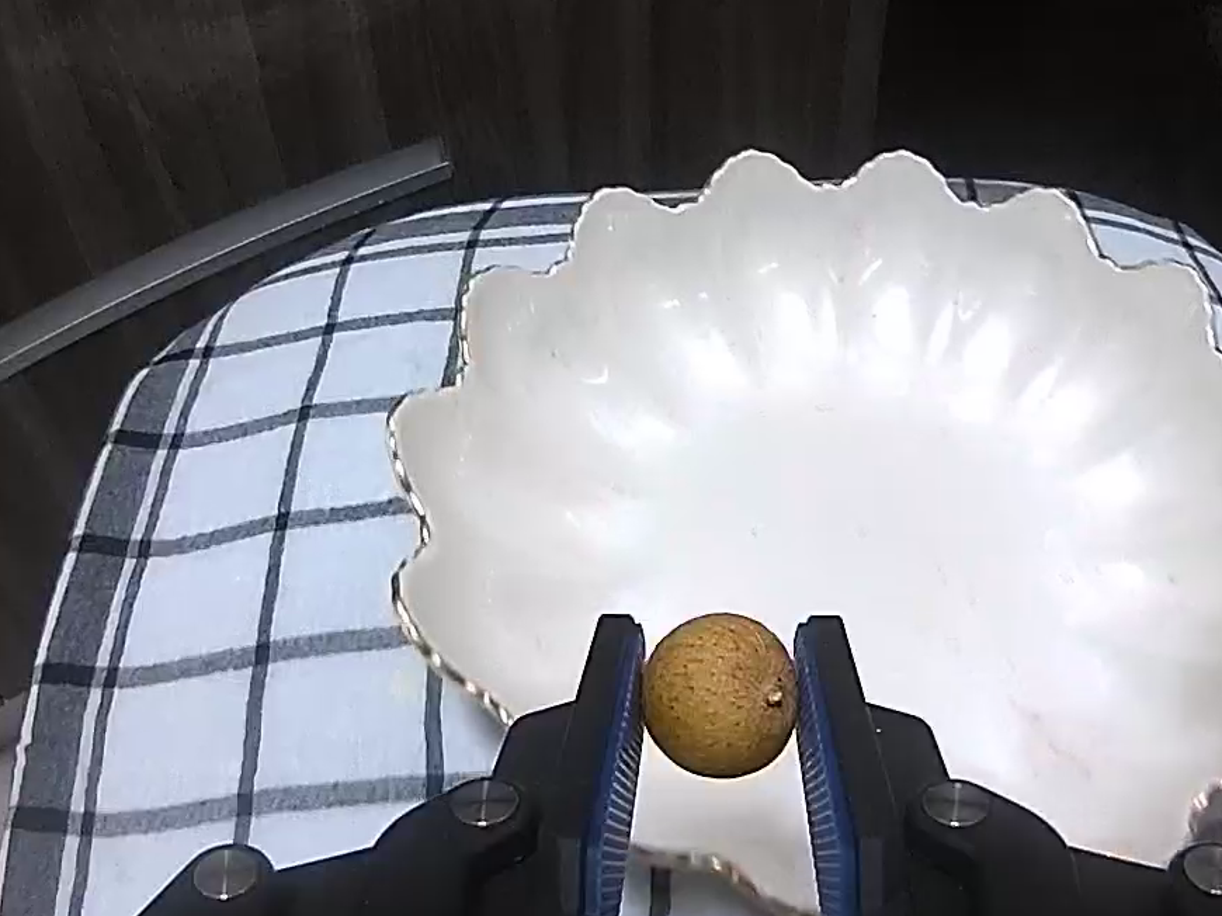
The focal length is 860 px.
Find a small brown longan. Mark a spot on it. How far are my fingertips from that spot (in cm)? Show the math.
Where the fingertips would meet: pixel (710, 651), depth ~ 13.1 cm
Small brown longan: pixel (719, 694), depth ~ 10.3 cm
Forward = object depth - fingertip depth = 10.3 - 13.1 = -2.8 cm
Right of the fingertips ~ 0.1 cm
Down from the fingertips ~ -0.2 cm
Distance = sqrt(forward**2 + right**2 + down**2) = sqrt((-2.8)**2 + 0.1**2 + (-0.2)**2) = 2.8 cm
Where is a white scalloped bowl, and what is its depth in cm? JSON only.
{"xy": [1009, 367], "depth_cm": 32.6}
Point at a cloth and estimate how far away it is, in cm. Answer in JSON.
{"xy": [221, 592], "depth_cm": 26.4}
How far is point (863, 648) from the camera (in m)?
0.255
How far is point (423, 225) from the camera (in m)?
0.419
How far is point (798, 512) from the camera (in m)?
0.293
